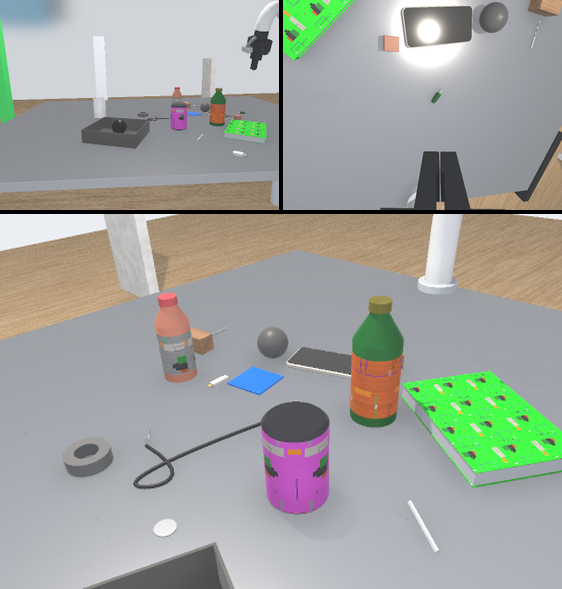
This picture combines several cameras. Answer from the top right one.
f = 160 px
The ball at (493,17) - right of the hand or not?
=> Yes
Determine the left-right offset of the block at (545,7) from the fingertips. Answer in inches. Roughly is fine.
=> Something like 10 in to the right.
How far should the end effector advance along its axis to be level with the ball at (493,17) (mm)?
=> Roughly 233 mm ahead of the tips.
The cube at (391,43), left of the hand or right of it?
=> left
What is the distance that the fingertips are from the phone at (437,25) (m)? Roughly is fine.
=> 0.29 m in a straight line.
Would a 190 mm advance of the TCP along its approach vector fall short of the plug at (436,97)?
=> Yes
